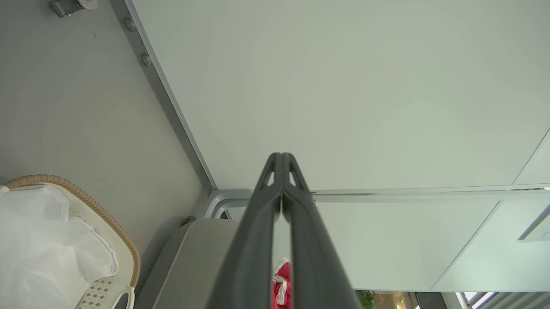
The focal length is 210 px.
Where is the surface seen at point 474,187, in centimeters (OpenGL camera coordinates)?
(72.4, -8.9, -73.5)

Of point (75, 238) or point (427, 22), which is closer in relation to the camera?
point (75, 238)

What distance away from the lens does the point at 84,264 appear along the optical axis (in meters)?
0.389

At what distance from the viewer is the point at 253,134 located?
72.3 cm

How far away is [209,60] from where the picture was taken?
58.9 centimetres

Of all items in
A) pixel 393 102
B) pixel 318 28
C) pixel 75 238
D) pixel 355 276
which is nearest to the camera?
pixel 75 238

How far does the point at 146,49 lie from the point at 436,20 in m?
0.757

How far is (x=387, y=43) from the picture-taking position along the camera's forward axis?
508 millimetres

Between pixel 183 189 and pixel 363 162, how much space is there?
2.274 feet

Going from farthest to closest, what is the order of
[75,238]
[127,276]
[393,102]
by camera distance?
[393,102], [127,276], [75,238]

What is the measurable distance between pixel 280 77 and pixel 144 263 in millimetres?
682

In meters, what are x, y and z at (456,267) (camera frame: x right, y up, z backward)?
(0.946, -0.549, -1.046)

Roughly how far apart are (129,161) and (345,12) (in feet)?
2.281

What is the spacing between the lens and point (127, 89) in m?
0.608

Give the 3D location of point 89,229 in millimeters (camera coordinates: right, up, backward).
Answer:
(-336, -119, -360)

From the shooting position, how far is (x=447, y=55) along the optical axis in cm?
50.2

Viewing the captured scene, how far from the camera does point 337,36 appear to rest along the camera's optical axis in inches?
20.34

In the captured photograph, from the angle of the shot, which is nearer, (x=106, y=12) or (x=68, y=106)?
(x=68, y=106)

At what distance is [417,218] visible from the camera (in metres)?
0.834

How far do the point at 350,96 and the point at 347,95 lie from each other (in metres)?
0.010

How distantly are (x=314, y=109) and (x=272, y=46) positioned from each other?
214 millimetres

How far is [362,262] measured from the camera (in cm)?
106.1

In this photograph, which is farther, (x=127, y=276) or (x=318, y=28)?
(x=318, y=28)
